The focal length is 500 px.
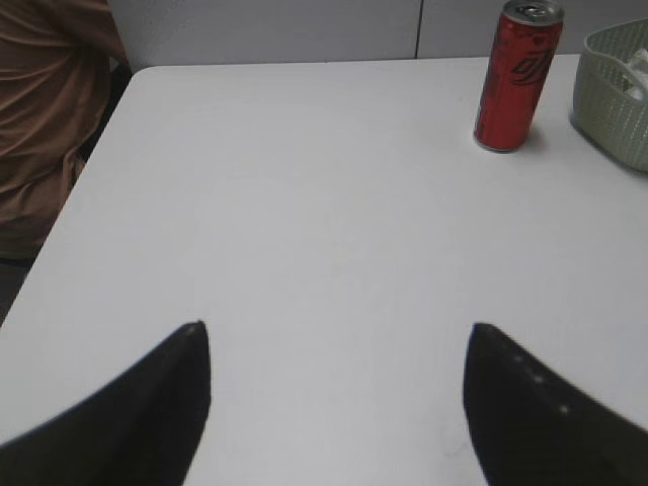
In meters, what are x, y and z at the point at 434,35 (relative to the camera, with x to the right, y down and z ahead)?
(0.140, -0.250, 0.650)

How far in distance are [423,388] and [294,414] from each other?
9.3cm

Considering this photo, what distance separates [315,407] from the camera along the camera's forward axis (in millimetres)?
346

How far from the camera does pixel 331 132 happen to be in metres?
0.566

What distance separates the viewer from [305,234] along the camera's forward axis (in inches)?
18.01

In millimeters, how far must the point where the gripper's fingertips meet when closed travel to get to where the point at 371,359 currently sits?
259

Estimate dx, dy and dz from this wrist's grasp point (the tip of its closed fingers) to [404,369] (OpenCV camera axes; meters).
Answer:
(0.054, 0.070, 0.243)

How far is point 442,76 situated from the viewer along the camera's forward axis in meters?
0.638

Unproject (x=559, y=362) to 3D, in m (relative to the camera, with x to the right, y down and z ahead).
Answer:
(0.169, 0.098, 0.364)

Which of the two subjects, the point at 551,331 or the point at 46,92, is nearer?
the point at 551,331

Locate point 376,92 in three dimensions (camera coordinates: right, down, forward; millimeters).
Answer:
(61, -169, 619)

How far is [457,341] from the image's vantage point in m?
0.378

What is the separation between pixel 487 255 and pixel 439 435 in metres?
0.167

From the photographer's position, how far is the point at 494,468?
103 millimetres

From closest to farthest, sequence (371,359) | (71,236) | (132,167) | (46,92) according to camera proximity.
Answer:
(371,359)
(71,236)
(132,167)
(46,92)

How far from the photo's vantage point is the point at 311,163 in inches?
20.81

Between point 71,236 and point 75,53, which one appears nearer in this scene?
point 71,236

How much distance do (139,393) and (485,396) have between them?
0.069m

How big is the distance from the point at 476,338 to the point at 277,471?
9.96 inches

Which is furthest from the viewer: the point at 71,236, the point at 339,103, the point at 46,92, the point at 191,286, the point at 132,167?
the point at 46,92

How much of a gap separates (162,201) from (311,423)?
26.9 cm

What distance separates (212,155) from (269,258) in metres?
0.166

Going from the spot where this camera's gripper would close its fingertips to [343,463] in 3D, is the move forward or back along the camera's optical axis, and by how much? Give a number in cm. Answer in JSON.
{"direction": "forward", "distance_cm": 20.0}

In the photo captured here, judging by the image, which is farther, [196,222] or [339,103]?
[339,103]

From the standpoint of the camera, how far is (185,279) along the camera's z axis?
425 millimetres

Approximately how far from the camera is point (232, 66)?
26.46 inches

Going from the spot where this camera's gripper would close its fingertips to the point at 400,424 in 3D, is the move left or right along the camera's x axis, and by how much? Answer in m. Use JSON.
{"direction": "right", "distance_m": 0.047}
